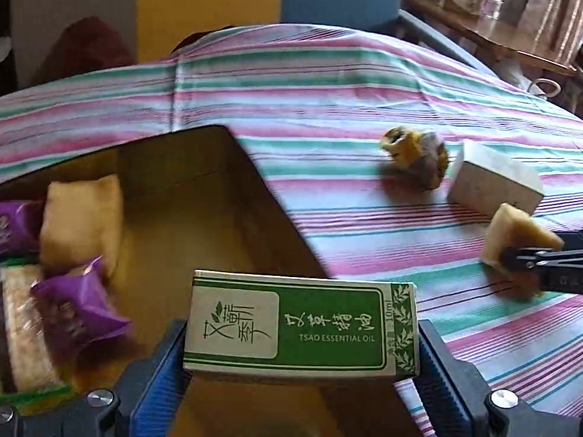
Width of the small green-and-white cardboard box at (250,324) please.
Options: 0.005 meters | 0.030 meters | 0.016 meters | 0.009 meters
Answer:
0.030 meters
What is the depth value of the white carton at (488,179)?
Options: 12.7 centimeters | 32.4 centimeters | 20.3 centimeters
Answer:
32.4 centimeters
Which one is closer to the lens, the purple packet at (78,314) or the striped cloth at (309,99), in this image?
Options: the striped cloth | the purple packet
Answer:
the purple packet
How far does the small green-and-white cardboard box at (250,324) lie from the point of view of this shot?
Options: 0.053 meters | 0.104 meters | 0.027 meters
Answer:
0.104 meters
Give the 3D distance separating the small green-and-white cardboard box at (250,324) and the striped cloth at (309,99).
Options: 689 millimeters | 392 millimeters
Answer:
392 millimeters
